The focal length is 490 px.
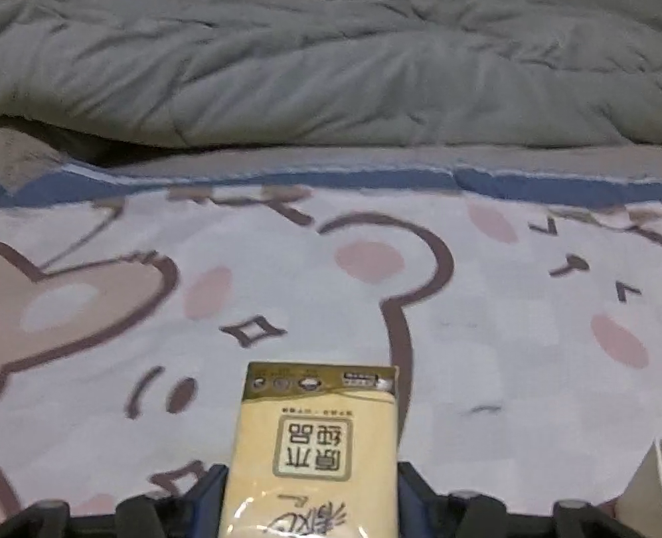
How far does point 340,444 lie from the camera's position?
0.410 ft

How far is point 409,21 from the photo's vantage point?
2.122 feet

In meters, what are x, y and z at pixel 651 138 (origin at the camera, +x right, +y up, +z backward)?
(0.417, 0.190, -0.537)

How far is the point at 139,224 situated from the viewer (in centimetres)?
38.0

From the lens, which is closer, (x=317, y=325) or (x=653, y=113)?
(x=317, y=325)

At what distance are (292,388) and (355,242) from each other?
0.21 m

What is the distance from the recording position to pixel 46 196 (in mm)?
424

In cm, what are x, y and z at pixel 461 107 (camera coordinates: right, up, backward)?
(14.9, 19.0, -53.9)

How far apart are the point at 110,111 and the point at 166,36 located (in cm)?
12.5

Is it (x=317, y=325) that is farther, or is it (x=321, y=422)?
(x=317, y=325)

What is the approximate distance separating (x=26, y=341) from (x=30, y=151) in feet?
1.16

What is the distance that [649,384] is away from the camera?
23.0 centimetres

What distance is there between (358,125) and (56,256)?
1.133ft

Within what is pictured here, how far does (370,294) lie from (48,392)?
202mm

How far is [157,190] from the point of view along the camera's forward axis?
0.42 metres

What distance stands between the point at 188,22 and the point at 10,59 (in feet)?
0.79

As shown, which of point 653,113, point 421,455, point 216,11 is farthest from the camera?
point 216,11

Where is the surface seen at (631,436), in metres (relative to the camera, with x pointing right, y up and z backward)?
(0.152, -0.077, -0.204)

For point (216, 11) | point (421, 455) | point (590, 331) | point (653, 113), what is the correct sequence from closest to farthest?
point (421, 455) → point (590, 331) → point (653, 113) → point (216, 11)

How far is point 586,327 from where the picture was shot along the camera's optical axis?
27.0 cm

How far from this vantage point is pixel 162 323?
0.29m

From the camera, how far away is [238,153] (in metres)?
0.56
